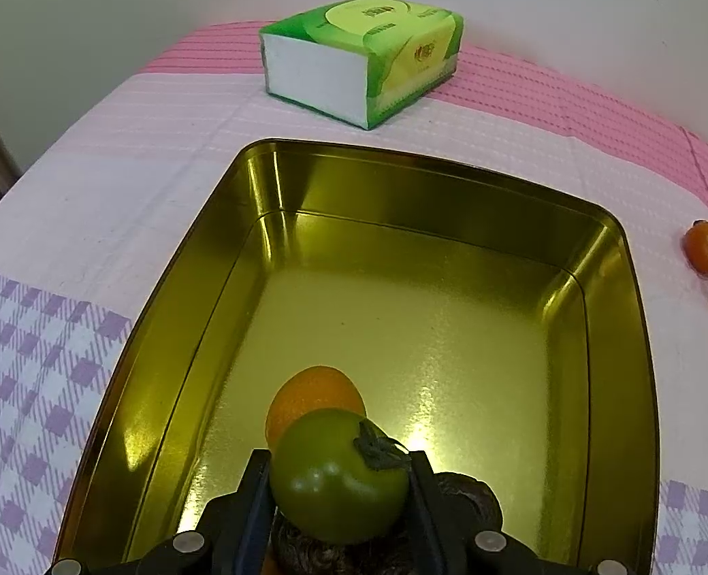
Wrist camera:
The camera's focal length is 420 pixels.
For this image, determine the depth of the gold tin seen at <178, 301>. [inches] Answer in JSON.

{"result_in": 6}

How far from the camera would you say the green tissue pack seen at <362, 56> is? [inches] Answer in JSON.

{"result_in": 9}

Is the green persimmon seen at <338, 485> nearer to the camera than the point at <597, 126>, or the other way round? Answer in JSON.

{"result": "green persimmon seen at <338, 485>"}

Give me the depth of the point at <287, 435>. [inches] Answer in JSON.

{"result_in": 4}

Give the depth of the point at <222, 309> relative to the camera. [inches] Answer in JSON.

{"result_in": 7}

